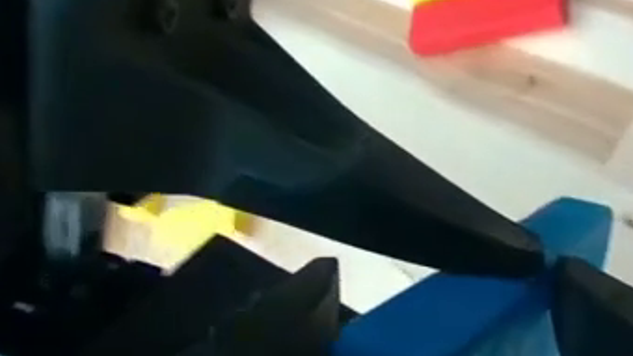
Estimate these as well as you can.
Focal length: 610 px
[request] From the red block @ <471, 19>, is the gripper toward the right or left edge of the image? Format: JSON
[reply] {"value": "left"}
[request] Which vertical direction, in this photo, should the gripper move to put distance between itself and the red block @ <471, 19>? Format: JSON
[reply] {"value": "down"}
